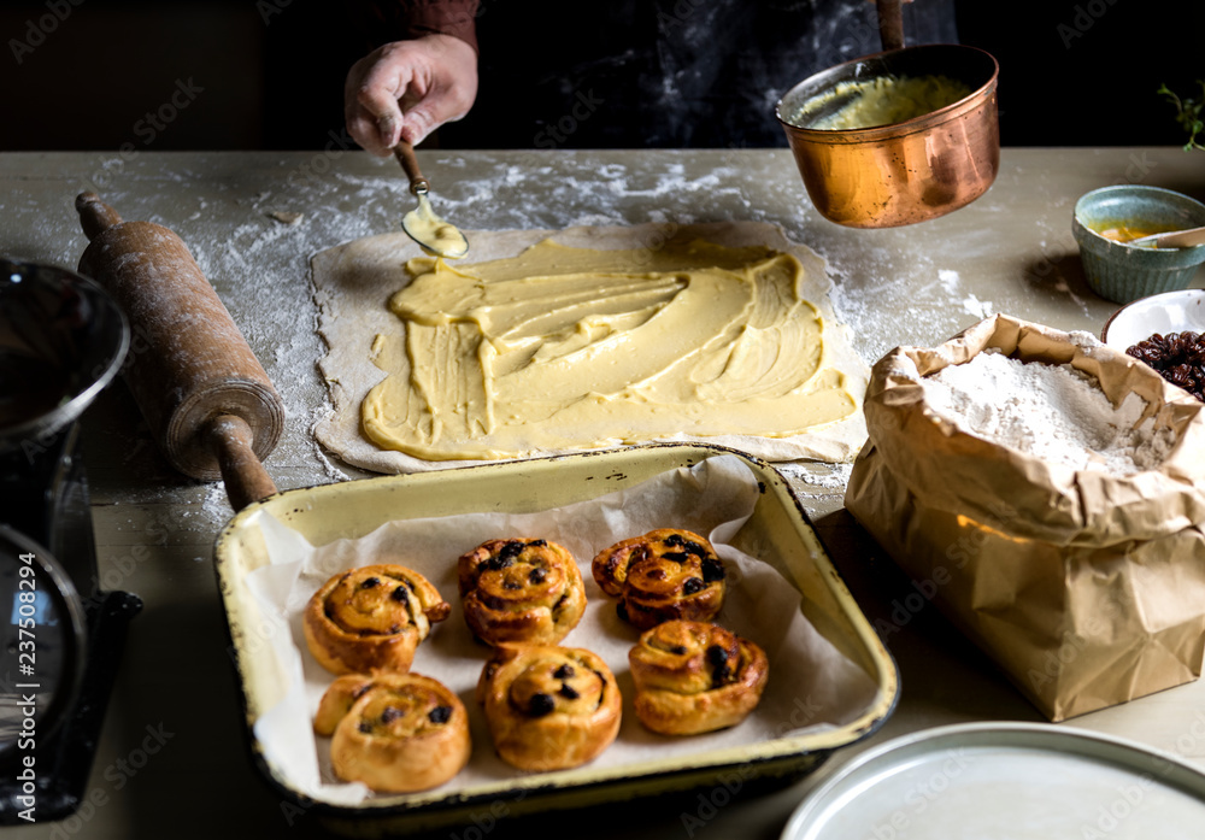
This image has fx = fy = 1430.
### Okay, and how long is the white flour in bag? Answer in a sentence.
Along its longest axis, the white flour in bag measures 15.3 cm.

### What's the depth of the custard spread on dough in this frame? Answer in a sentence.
Judging by eye, the custard spread on dough is 114.4 cm from the camera.

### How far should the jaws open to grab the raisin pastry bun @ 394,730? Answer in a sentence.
In reality, the raisin pastry bun @ 394,730 is 8.3 cm wide.

